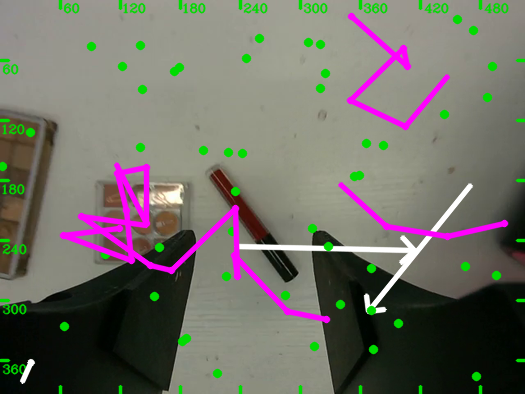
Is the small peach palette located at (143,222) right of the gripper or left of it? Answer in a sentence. The small peach palette located at (143,222) lies to the gripper's left.
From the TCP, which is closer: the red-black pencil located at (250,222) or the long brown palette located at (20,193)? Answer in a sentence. The fingertips lie closer to one of the red-black pencil located at (250,222) and the long brown palette located at (20,193): the red-black pencil.
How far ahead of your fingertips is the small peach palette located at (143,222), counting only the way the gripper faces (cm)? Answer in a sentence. The approach depth from the fingertips to the small peach palette located at (143,222) is about 6.4 cm.
